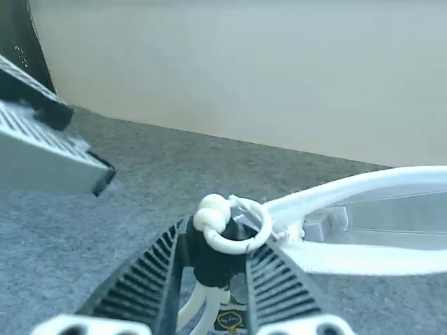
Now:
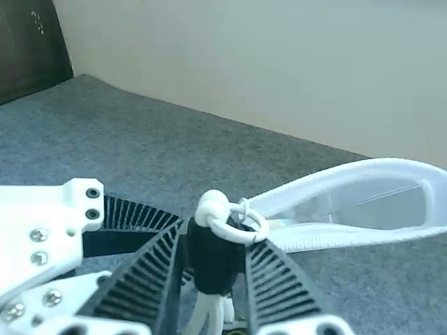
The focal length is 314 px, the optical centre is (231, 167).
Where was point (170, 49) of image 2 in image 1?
[155, 71]
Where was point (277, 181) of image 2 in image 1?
[273, 194]
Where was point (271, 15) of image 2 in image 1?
[253, 26]
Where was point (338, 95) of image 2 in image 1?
[329, 101]
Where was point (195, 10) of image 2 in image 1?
[177, 29]
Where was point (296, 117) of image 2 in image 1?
[288, 128]
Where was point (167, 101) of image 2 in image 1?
[155, 125]
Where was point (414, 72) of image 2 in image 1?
[405, 69]
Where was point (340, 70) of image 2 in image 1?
[328, 74]
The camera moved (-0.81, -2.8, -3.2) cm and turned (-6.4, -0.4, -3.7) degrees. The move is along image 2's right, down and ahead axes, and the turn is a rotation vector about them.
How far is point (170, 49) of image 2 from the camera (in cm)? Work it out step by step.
In image 1: (155, 71)
Lens distortion: small
Without the rotation = (155, 71) rotated by (6.4, 0.4, 3.7) degrees = (162, 26)
Disparity in y = 26 - 49 = -23 px
Pixels from centre = 26 - 167 = -141 px
Depth = (focal length * move down - pixels from centre * move ahead) / disparity = (314 * (-2.8) - (-141) * (-3.2)) / (-23) = (-879.2 - 451.2) / (-23) = -1330.4 / (-23) = 57.8 cm
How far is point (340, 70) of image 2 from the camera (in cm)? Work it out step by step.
In image 1: (328, 74)
Lens distortion: small
Without the rotation = (328, 74) rotated by (6.4, 0.4, 3.7) degrees = (342, 41)
Disparity in y = 41 - 70 = -29 px
Pixels from centre = 41 - 167 = -126 px
Depth = (focal length * move down - pixels from centre * move ahead) / disparity = (314 * (-2.8) - (-126) * (-3.2)) / (-29) = (-879.2 - 403.2) / (-29) = -1282.4 / (-29) = 44.2 cm
